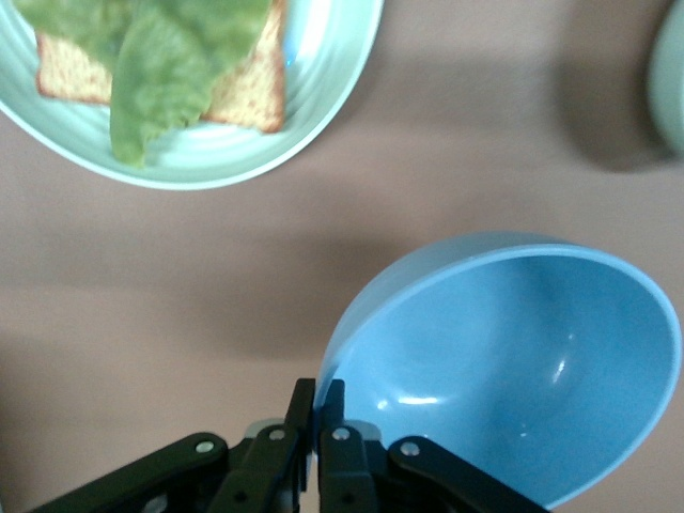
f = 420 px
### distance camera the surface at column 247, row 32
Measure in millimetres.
185

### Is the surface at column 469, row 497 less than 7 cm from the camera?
No.

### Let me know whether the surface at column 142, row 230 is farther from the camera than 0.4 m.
No.

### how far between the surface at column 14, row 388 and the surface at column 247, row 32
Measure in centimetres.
29.9

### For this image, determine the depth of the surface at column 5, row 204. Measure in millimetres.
240

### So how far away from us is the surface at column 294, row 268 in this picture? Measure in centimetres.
26.9

